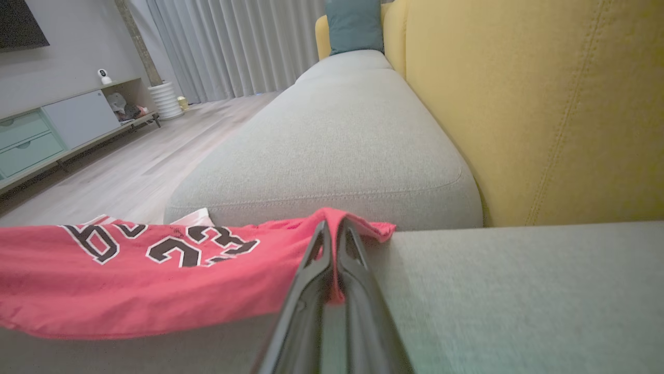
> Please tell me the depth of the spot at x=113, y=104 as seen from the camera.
226.0 cm
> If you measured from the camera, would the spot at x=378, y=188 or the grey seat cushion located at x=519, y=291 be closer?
the grey seat cushion located at x=519, y=291
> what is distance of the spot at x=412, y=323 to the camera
15.8 cm
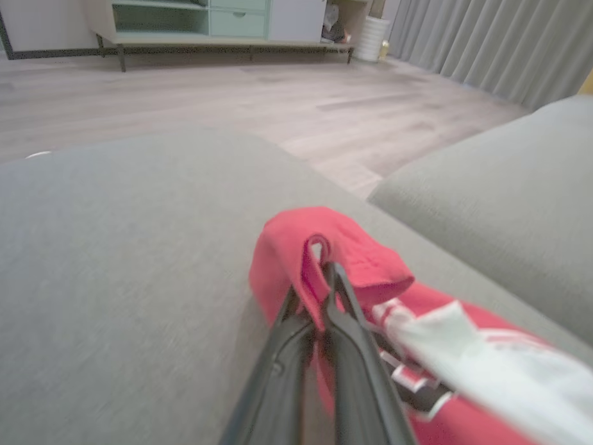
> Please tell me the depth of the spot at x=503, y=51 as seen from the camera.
295.4 cm
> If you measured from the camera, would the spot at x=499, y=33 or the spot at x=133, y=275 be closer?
the spot at x=133, y=275
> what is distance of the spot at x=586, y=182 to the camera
57.4 cm
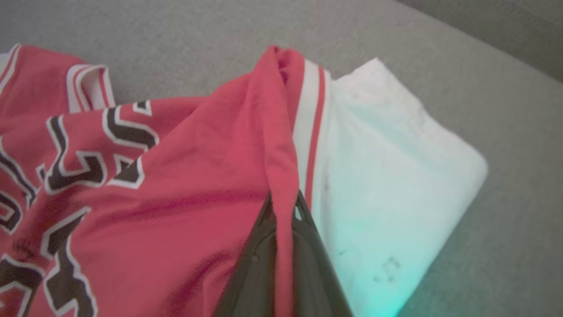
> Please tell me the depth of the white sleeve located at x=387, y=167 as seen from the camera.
12.1 cm
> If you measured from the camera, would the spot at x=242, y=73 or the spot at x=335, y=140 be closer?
the spot at x=335, y=140
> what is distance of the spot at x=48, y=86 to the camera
13.5 cm
